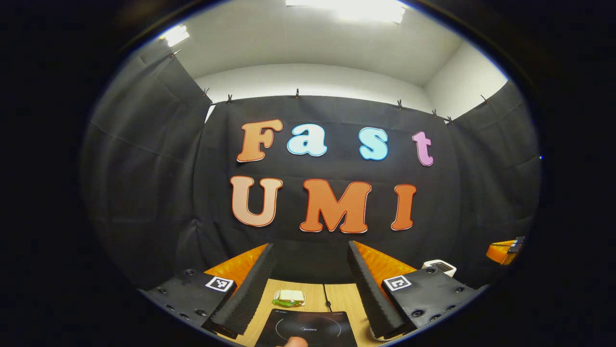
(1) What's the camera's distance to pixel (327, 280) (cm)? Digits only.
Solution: 71.4
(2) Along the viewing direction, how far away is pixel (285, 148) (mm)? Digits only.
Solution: 869
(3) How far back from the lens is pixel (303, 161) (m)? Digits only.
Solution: 0.841
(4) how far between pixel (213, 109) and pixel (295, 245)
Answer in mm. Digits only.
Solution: 1288
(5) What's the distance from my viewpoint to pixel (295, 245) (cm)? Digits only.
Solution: 75.7
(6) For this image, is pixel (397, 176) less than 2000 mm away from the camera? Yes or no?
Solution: yes
